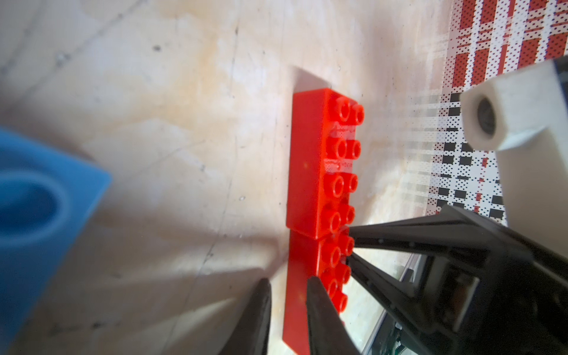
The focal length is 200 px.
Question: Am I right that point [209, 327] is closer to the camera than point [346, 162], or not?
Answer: Yes.

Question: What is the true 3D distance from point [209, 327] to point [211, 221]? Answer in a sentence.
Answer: I get 1.5 inches.

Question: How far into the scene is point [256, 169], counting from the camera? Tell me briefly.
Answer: Maybe 3.2 inches.

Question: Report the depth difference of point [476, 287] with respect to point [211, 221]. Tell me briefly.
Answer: 0.8 inches more distance.

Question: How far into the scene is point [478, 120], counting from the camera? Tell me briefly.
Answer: 4.2 inches, roughly.

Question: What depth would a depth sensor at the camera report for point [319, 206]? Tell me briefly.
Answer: Somewhere near 3.4 inches.

